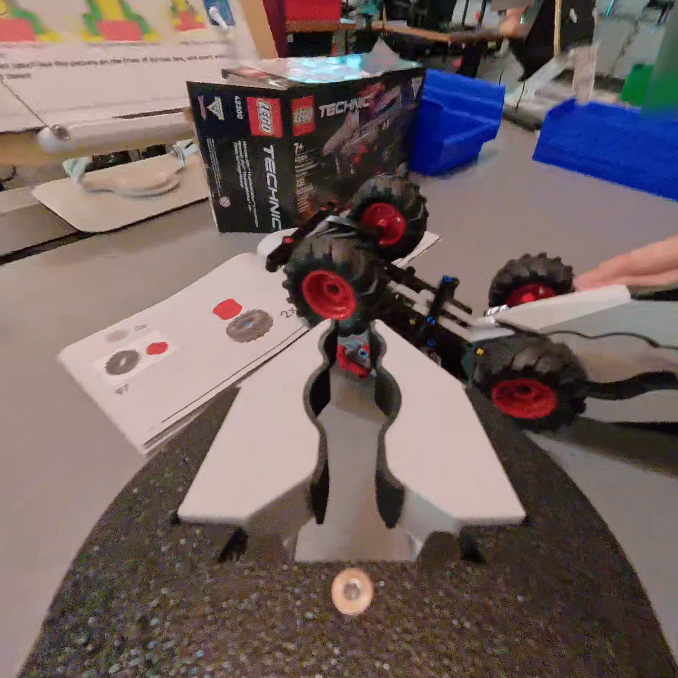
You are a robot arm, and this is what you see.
Give the depth of the point at (320,164) relative to the camera. (Unit: centimeters)
=> 39.7 cm.
Order the point at (442,19) and the point at (633,461) by distance to the camera: which is closest?
=> The point at (633,461).
How far does the point at (482,346) lie from the point of view of this shot? (Unit: centimeters)
=> Maybe 18.7 cm.
Does the gap between the lens and the point at (114,336) exceed 10 cm?
=> yes
Could you check which is nearer to the camera, the point at (165,3) or the point at (271,526)?
=> That's the point at (271,526).
Determine the distance from the point at (482,346) to the point at (633,461). (Unit: centimeters)
=> About 15.0 cm.
What's the distance between the point at (320,164) and the point at (165,3)? (Unit: centimeters)
=> Straight line: 20.2 cm.
